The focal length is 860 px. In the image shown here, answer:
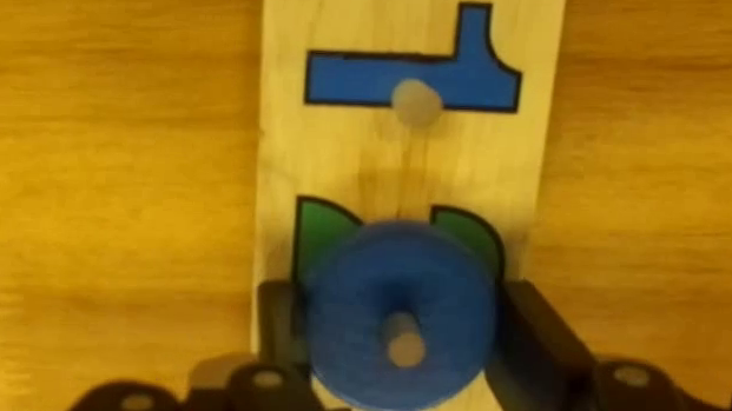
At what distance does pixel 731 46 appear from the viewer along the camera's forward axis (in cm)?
17.8

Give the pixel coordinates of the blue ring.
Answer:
(355, 316)

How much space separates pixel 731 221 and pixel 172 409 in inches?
5.04

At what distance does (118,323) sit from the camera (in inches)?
7.10

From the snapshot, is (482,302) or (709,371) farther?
(709,371)

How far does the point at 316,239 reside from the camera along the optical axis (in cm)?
17.3

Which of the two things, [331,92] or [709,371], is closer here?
[331,92]

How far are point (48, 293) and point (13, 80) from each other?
4.5cm

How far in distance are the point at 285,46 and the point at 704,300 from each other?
10.5cm

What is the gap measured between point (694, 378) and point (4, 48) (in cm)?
16.2

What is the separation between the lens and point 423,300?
16.1 centimetres

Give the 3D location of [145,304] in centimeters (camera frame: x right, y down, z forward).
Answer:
(-4.7, 2.1, 18.0)

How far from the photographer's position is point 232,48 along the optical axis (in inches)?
6.57

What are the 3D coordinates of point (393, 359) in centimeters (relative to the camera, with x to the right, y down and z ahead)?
(0.5, 2.8, 15.8)

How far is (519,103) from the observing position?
0.17m

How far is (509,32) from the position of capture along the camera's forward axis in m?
0.17

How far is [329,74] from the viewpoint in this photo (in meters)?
0.16

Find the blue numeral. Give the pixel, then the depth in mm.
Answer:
[481, 83], 169 mm
